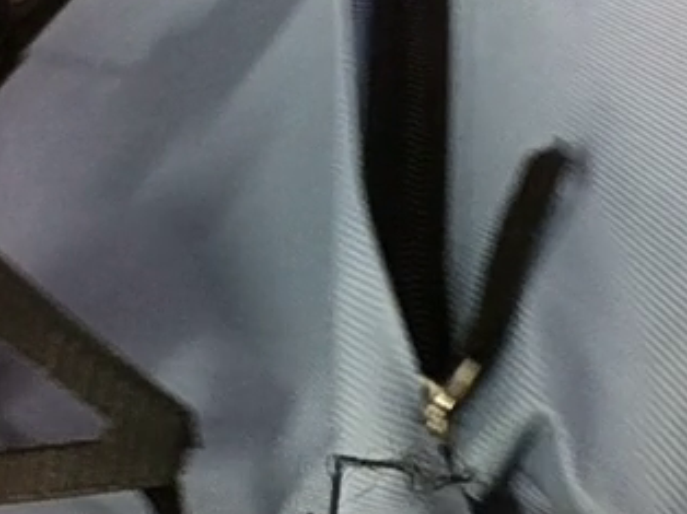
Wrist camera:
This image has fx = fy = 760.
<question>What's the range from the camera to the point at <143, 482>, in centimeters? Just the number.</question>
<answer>13.3</answer>
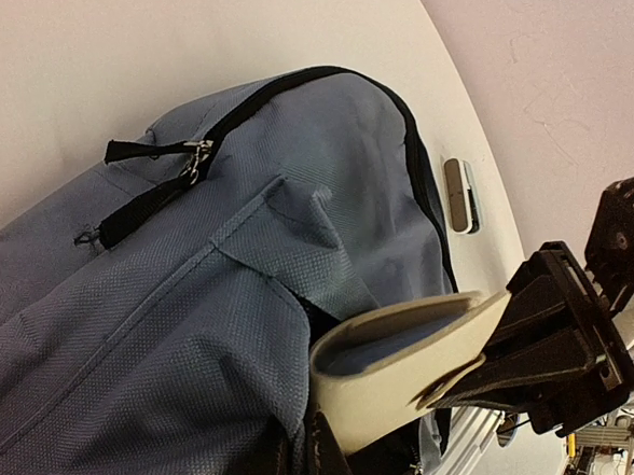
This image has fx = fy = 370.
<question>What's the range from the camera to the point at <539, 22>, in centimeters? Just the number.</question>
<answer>48.2</answer>
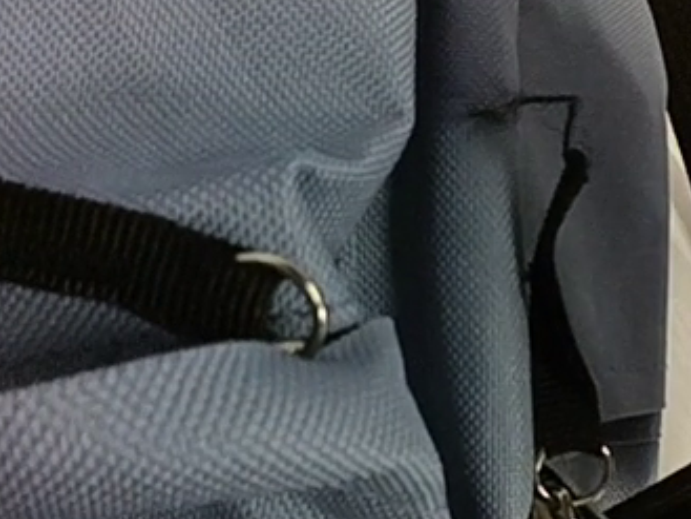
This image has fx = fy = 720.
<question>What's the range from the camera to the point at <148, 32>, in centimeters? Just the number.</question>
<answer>7.8</answer>
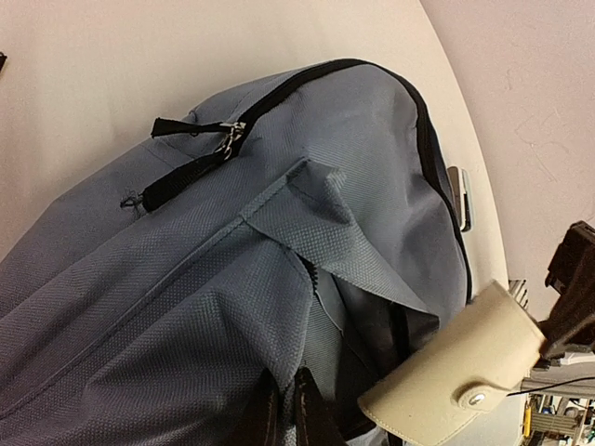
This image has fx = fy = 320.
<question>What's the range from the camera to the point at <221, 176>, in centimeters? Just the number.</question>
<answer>13.8</answer>
